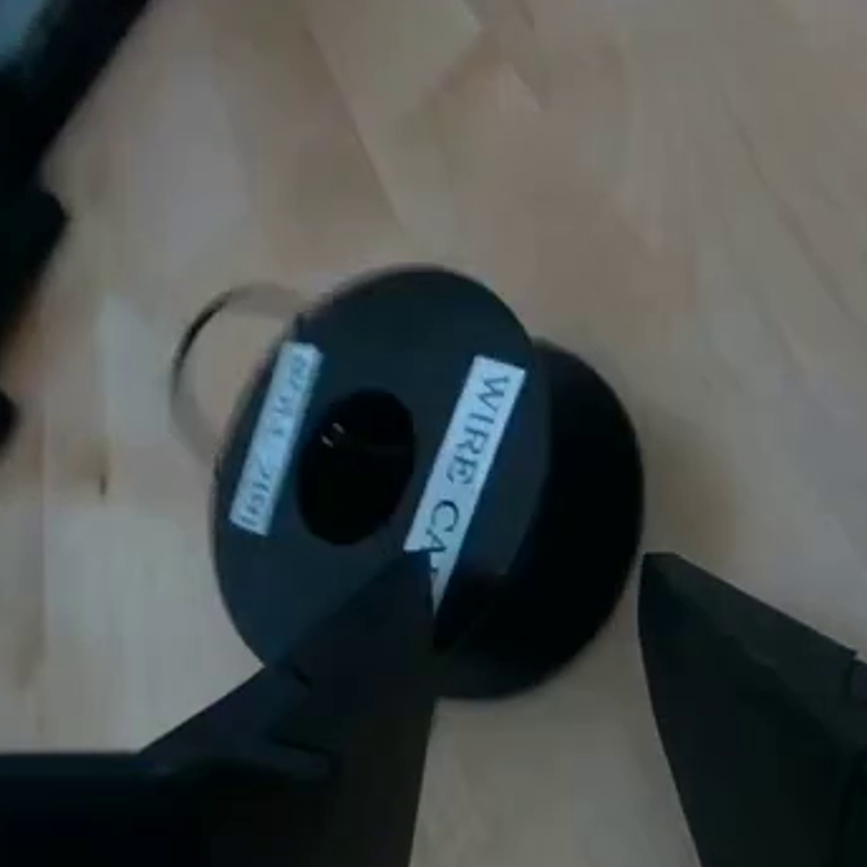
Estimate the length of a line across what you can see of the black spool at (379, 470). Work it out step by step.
Real span: about 7.2 cm
Opposite edges: (226, 442), (640, 519)
Span in the image = sqrt((640 - 226)^2 + (519 - 442)^2) = 421 px
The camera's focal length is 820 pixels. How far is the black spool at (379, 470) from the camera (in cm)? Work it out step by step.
Distance from the camera = focal length * real span / span in the image = 820 * 7.2 / 421 = 14.0 cm
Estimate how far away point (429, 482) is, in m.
0.117
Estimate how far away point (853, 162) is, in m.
0.124
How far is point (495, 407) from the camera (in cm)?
11.5
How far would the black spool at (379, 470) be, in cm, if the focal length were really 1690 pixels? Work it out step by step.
Distance from the camera = focal length * real span / span in the image = 1690 * 7.2 / 421 = 28.9 cm
